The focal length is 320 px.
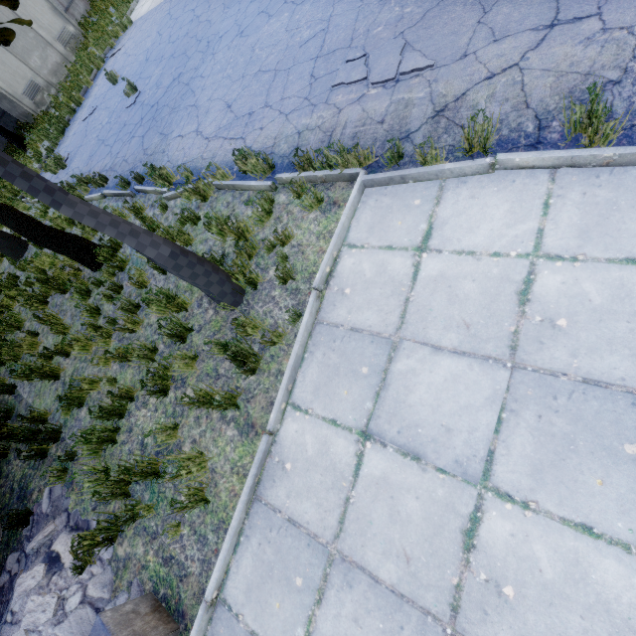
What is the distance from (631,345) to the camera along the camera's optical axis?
232 centimetres

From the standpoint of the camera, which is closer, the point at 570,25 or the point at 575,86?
the point at 575,86

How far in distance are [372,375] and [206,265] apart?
2.40m

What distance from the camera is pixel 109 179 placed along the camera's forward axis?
28.3 ft

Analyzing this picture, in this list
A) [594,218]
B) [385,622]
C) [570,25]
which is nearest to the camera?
[385,622]

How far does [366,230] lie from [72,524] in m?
5.88

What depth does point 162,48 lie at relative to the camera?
10.3m

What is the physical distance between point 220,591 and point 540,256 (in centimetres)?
445

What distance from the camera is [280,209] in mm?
4746

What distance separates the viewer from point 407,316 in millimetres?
3223

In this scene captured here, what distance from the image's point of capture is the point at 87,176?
9102mm

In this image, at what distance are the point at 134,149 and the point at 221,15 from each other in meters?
4.41

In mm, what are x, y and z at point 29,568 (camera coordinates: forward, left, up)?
(4309, 3911, -3400)

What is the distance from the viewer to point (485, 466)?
2.50 metres

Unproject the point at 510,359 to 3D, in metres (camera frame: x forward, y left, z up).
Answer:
(2.66, -1.61, -0.35)

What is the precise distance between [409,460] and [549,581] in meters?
1.11

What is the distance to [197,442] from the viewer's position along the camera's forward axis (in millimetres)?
4016

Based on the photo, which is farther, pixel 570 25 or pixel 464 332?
pixel 570 25

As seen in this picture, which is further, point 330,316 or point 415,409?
point 330,316

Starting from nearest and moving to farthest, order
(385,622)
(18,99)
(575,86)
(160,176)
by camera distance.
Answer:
(385,622), (575,86), (160,176), (18,99)

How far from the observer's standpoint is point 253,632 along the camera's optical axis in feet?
9.60

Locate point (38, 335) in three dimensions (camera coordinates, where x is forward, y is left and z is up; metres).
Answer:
(7.44, 6.55, -0.41)

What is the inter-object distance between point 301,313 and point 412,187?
1.98 metres
